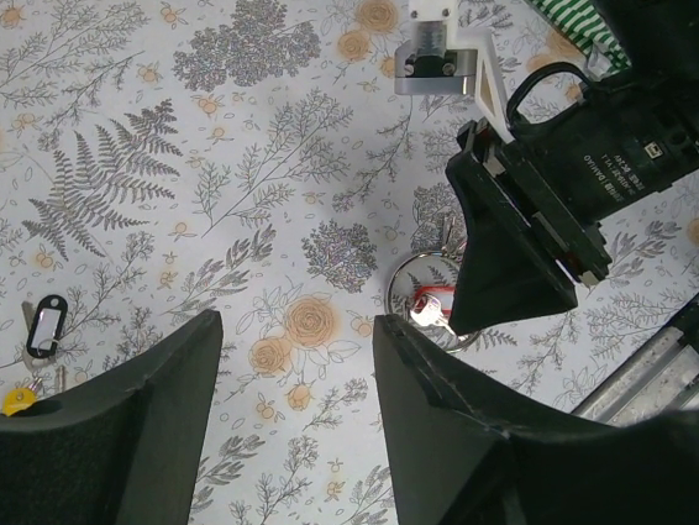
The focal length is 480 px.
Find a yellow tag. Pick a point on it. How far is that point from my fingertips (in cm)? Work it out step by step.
Where the fingertips would meet: at (294, 323), depth ≈ 14.9 cm
Yellow tag: at (16, 395), depth ≈ 34.4 cm
Ahead = object depth - fingertip depth = 34.4 - 14.9 = 19.5 cm
Right of the fingertips ≈ -20.6 cm
Down from the fingertips ≈ 7.7 cm
Straight-line distance = sqrt(ahead^2 + right^2 + down^2) = sqrt(19.5^2 + (-20.6)^2 + 7.7^2) = 29.4 cm
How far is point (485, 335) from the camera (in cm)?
38.2
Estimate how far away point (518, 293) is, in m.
0.268
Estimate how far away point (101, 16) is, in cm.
41.9
